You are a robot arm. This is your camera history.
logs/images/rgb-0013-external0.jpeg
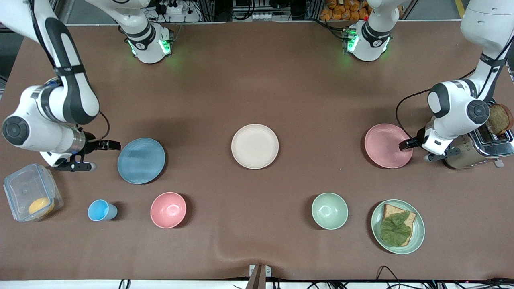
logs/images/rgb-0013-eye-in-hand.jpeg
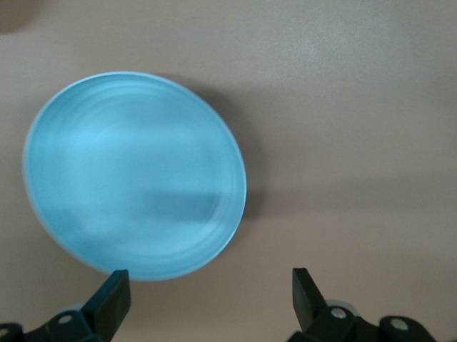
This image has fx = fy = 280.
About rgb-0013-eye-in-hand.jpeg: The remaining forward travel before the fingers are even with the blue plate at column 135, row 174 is 11.5 centimeters.
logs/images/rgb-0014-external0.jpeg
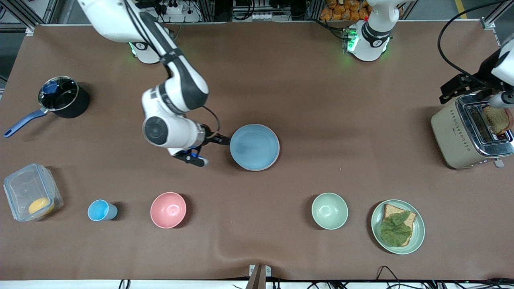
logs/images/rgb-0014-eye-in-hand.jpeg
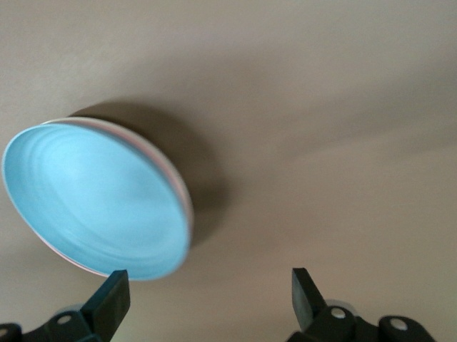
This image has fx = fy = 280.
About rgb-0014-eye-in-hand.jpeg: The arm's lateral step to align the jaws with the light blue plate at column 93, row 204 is 13.9 centimeters to the left.
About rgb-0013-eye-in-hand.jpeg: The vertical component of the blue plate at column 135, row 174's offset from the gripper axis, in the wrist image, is 4.4 centimeters up.
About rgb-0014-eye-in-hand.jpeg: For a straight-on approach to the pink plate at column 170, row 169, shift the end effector 4.4 centimeters to the left and 5.0 centimeters up.
